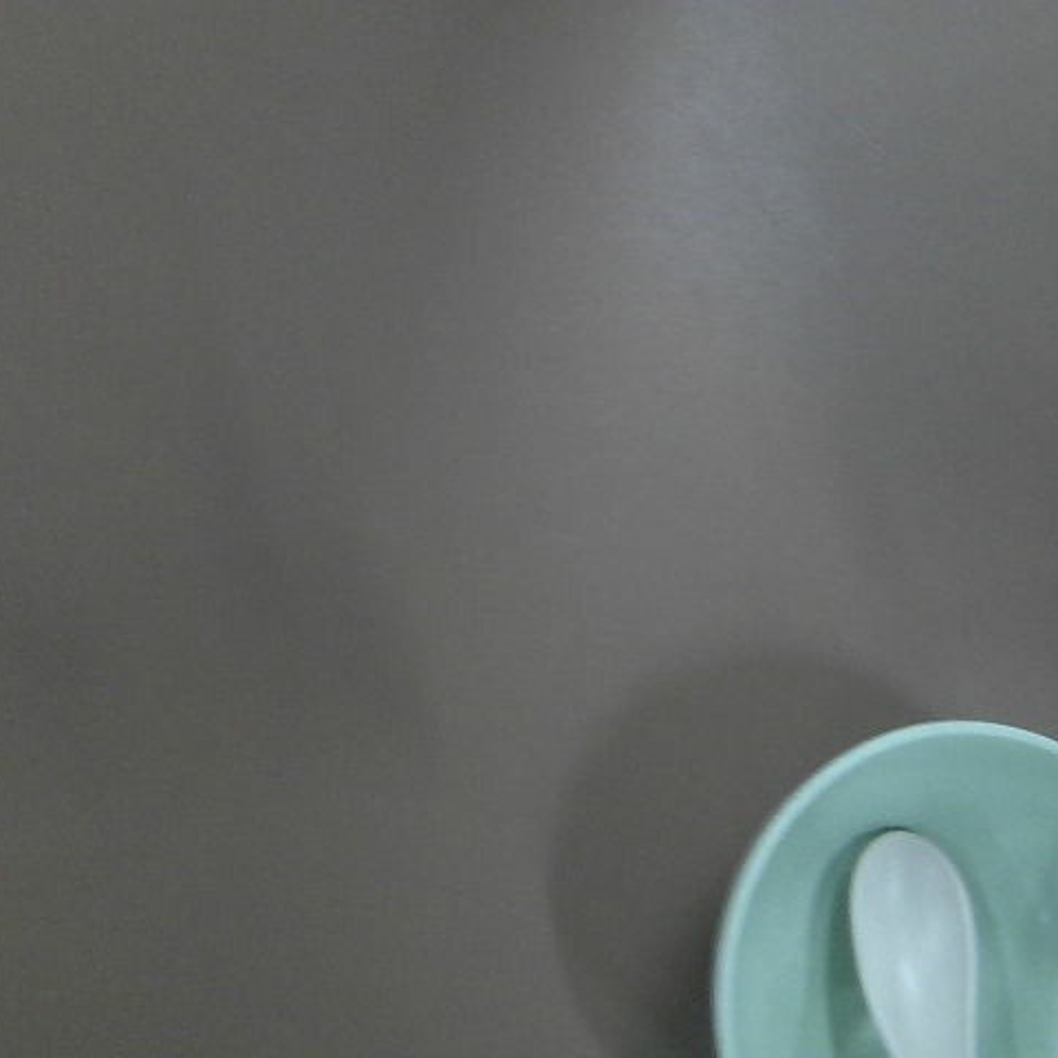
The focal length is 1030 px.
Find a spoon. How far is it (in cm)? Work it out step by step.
Pixel: (909, 902)
Endpoints: (854, 944), (975, 944)
Apparent span = 975 - 854 = 121 px
True span ≈ 3.6 cm
Depth = focal length * true span / apparent span = 1030 * 3.6 / 121 = 30.6 cm
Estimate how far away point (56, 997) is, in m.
0.26
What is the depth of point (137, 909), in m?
0.27
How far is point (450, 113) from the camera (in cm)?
33.0
